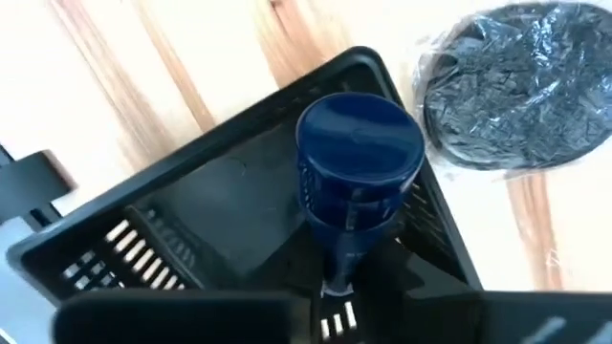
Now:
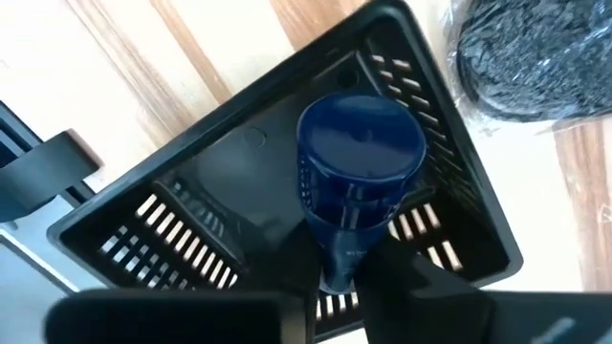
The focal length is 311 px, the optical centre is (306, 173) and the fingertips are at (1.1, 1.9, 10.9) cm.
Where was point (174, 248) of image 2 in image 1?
[142, 277]
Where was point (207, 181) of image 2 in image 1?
[184, 208]
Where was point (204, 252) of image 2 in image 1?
[173, 282]
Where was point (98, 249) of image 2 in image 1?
[61, 274]
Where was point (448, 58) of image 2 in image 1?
[416, 109]
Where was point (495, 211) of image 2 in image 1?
[457, 243]
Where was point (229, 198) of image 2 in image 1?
[206, 226]
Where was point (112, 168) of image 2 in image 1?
[85, 191]
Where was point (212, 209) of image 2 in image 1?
[185, 240]
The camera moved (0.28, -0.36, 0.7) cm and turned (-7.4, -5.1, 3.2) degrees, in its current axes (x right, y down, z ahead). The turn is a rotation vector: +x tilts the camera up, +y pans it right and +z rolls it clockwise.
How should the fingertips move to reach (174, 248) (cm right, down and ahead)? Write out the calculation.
In image 1: (142, 277)
Lens distortion: small
With the camera's turn undone = (142, 277) rotated by (7.4, 5.1, -3.2) degrees = (185, 238)
Disparity in x = 185 - 174 = 11 px
Pixels from centre = 185 - 306 = -121 px
Depth = (focal length * move right - pixels from centre * move ahead) / disparity = (311 * 0.28 - (-121) * 0.7) / 11 = (87.08 - (-84.7)) / 11 = 171.78 / 11 = 15.6 cm
Right of the camera = (x - centre x) * depth / focal length = (174 - 306) * 15.6 / 311 = -6.6 cm
Down from the camera = (y - centre y) * depth / focal length = (248 - 173) * 15.6 / 311 = 3.8 cm
From the fingertips = (right, down, depth) - fingertips = (-6.6, 3.8, 15.6) - (1.1, 1.9, 10.9) = (-7.7, 1.9, 4.7) cm
Between the fingers? no
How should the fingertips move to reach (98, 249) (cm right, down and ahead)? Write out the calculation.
In image 1: (61, 274)
Lens distortion: small
With the camera's turn undone = (61, 274) rotated by (7.4, 5.1, -3.2) degrees = (114, 238)
Disparity in x = 114 - 98 = 16 px
Pixels from centre = 114 - 306 = -192 px
Depth = (focal length * move right - pixels from centre * move ahead) / disparity = (311 * 0.28 - (-192) * 0.7) / 16 = (87.08 - (-134.4)) / 16 = 221.48 / 16 = 13.8 cm
Right of the camera = (x - centre x) * depth / focal length = (98 - 306) * 13.8 / 311 = -9.2 cm
Down from the camera = (y - centre y) * depth / focal length = (249 - 173) * 13.8 / 311 = 3.4 cm
From the fingertips = (right, down, depth) - fingertips = (-9.2, 3.4, 13.8) - (1.1, 1.9, 10.9) = (-10.3, 1.5, 2.9) cm
Between the fingers? no
